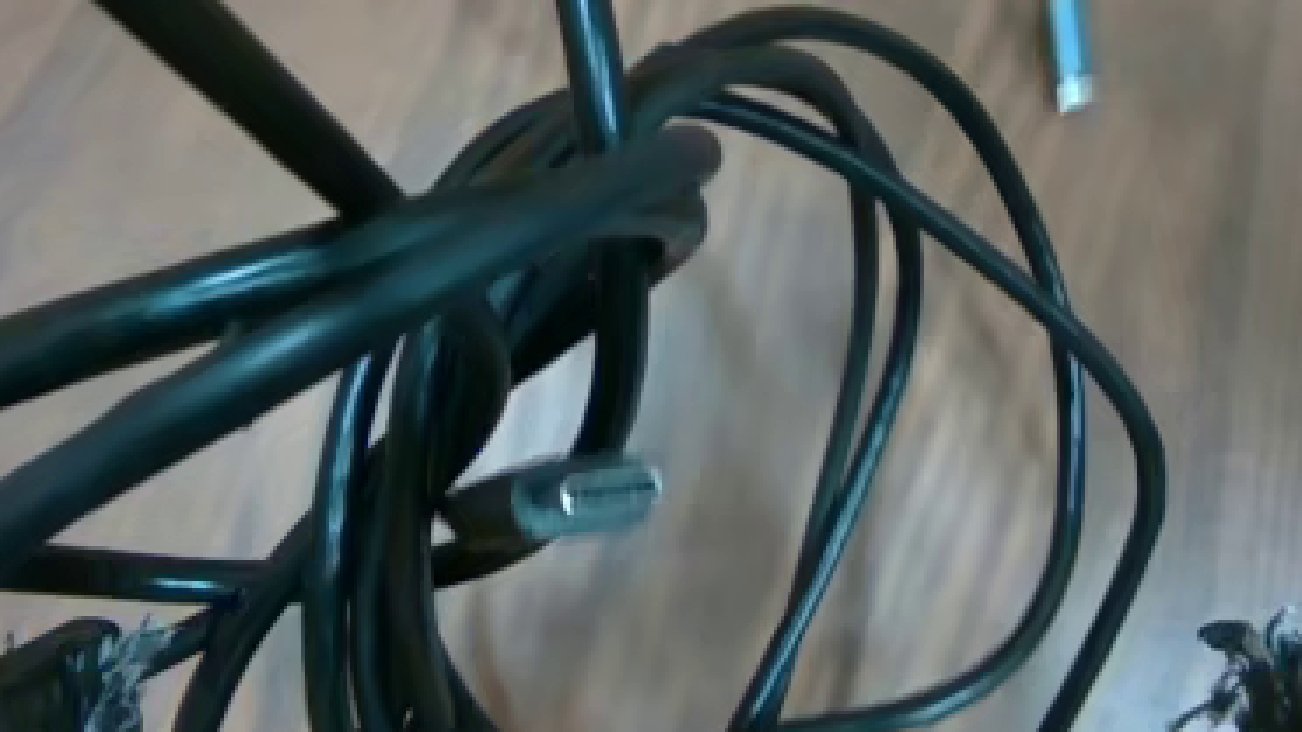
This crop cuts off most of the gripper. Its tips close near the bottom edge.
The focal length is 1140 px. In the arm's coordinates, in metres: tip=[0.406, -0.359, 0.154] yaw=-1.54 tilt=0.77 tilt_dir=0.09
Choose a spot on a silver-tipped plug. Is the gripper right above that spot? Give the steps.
Silver-tipped plug: pixel (1069, 8)
Spot straight below the gripper: (734, 673)
Offset right in the image ≈ 0.083 m
Offset up in the image ≈ 0.159 m
Image right, in the arm's axes = (cos(yaw), sin(yaw)) = (cos(-1.54), sin(-1.54)) = (0.031, -1.000)
Image up, in the arm's axes = (-sin(yaw), cos(yaw)) = (1.000, 0.031)
Move = offset right * image right + offset up * image up = 0.083 * (0.031, -1.000) + 0.159 * (1.000, 0.031) = (0.162, -0.078) m
New position = tip + move = (0.406, -0.359) + (0.162, -0.078) = (0.568, -0.437) m
Distance to move = sqrt(0.162^2 + (-0.078)^2) = 0.180 m
Lined up (within 0.02 m)? 0.180 >= 0.02, so no
